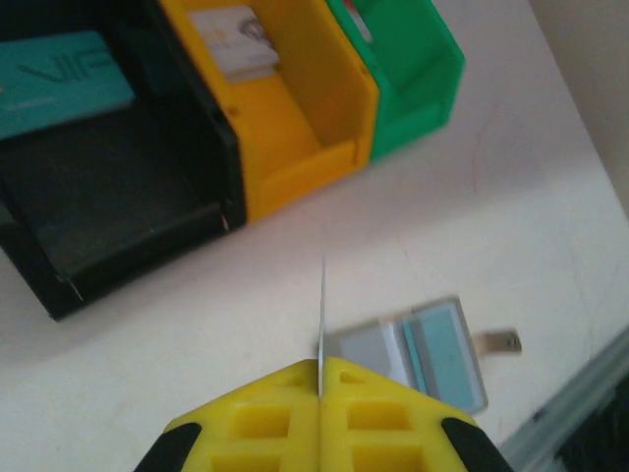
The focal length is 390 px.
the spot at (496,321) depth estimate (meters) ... 0.387
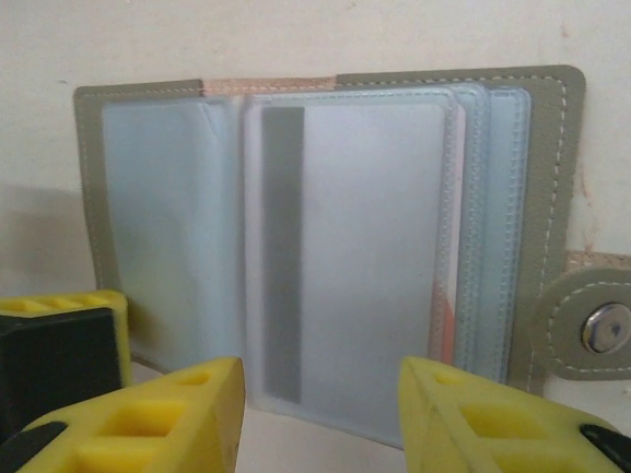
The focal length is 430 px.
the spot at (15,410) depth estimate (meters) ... 0.107
